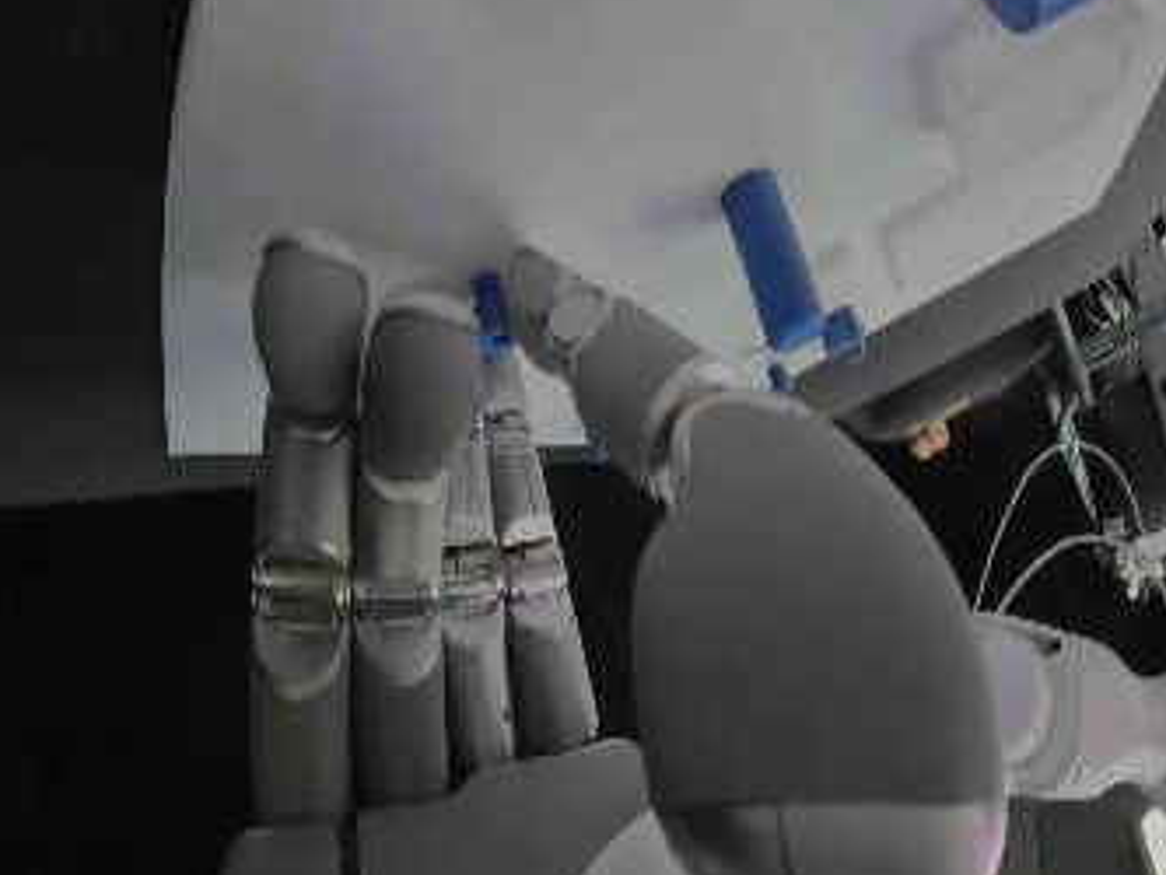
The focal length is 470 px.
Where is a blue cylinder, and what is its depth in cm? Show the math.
Location: (758, 215)
Opposite edges: (746, 177), (801, 343)
Size in pixels = sqrt((801 - 746)^2 + (343 - 177)^2) = 175 px
True size ≈ 4.3 cm
Distance = focal length * true size / size in pixels = 470 * 4.3 / 175 = 11.5 cm
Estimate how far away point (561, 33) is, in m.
0.078
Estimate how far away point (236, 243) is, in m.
0.088
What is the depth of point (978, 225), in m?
0.187
